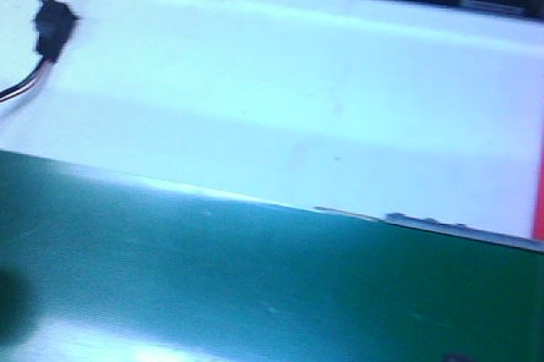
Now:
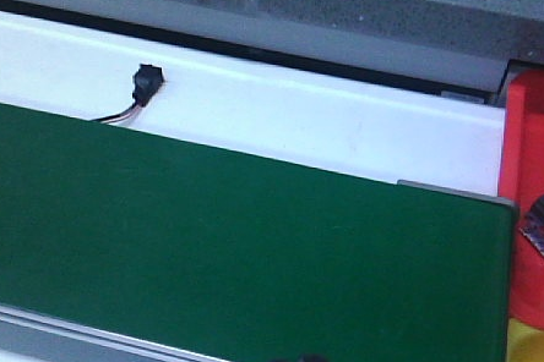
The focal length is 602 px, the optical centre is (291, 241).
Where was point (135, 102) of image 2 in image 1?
[41, 58]
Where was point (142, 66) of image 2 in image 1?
[44, 3]
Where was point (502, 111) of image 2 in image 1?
out of view
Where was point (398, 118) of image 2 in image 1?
[401, 52]
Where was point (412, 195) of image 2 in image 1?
[409, 242]
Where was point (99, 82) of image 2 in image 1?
out of view
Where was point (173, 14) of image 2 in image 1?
out of view
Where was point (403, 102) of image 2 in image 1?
[408, 24]
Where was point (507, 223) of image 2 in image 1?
out of view
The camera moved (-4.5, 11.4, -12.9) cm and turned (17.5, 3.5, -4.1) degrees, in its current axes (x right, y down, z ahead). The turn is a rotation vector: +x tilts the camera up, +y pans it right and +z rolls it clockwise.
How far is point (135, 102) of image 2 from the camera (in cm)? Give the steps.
Match in image 1: (41, 58)
Lens distortion: small
With the camera's turn undone = (41, 58) rotated by (-17.5, -3.5, 4.1) degrees = (17, 227)
Shift in y = 227 - 102 = 125 px
Pixels from centre = 227 - 241 = -14 px
Depth = (focal length * move down - pixels from centre * move ahead) / shift = (602 * 11.4 - (-14) * (-12.9)) / 125 = (6862.8 - 180.6) / 125 = 6682.2 / 125 = 53.5 cm
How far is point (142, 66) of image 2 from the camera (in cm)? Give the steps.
Match in image 1: (44, 3)
Lens distortion: small
With the camera's turn undone = (44, 3) rotated by (-17.5, -3.5, 4.1) degrees = (30, 178)
Shift in x = 30 - 142 = -112 px
Pixels from centre = 30 - 291 = -261 px
Depth = (focal length * move right - pixels from centre * move ahead) / shift = (602 * (-4.5) - (-261) * (-12.9)) / (-112) = (-2709 - 3366.9) / (-112) = -6075.9 / (-112) = 54.2 cm
